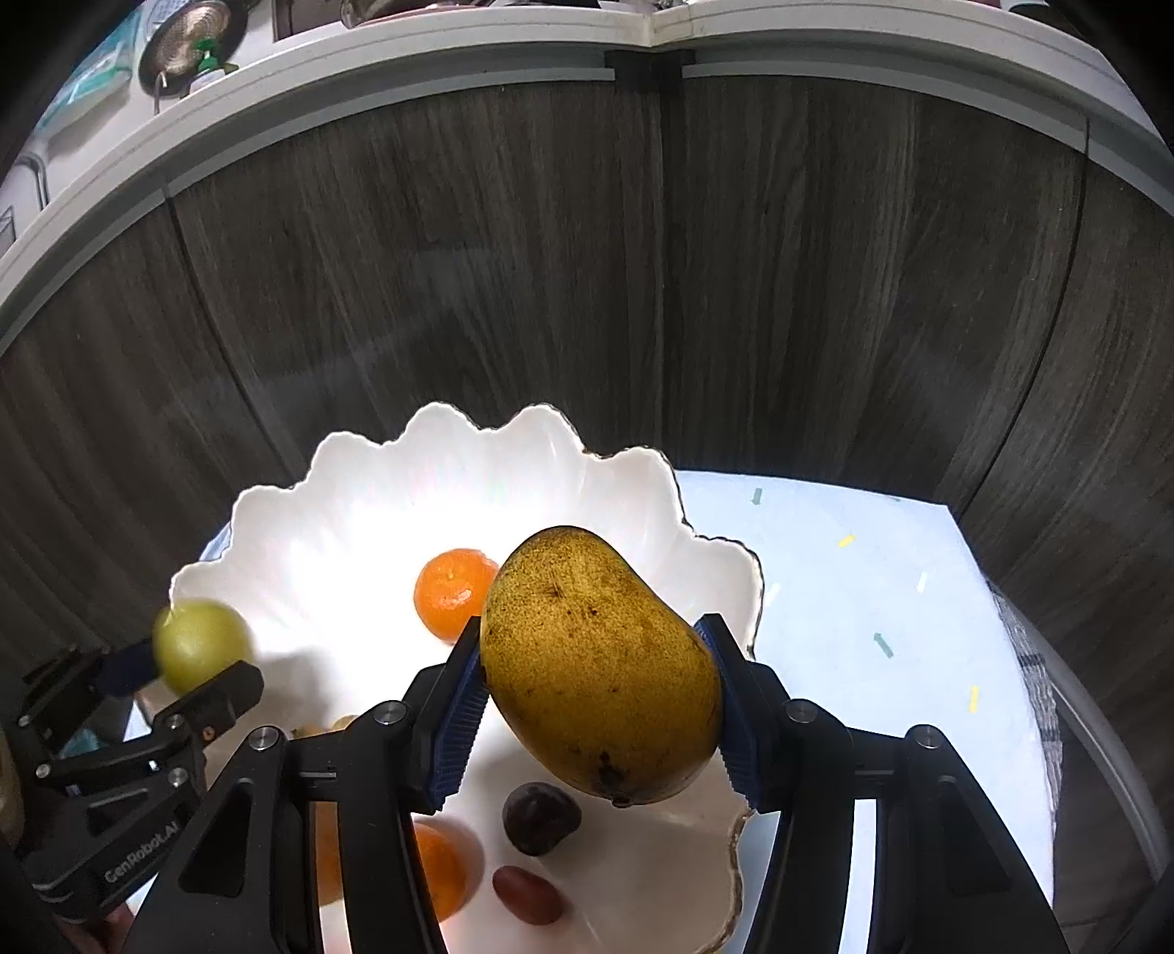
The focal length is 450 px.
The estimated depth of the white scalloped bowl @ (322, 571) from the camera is 22 cm.
